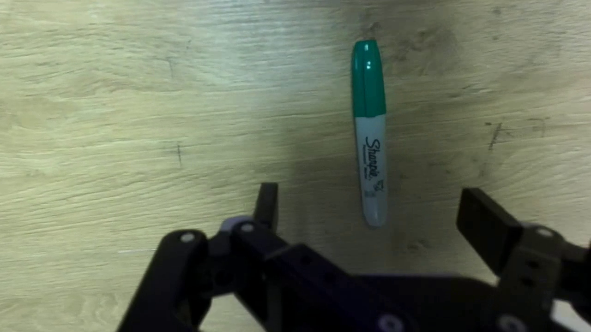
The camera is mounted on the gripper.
At its longest, the pen at pixel <368, 93> measures roughly 14 cm.
To grasp the pen at pixel <368, 93>, the gripper must open about 2 cm.
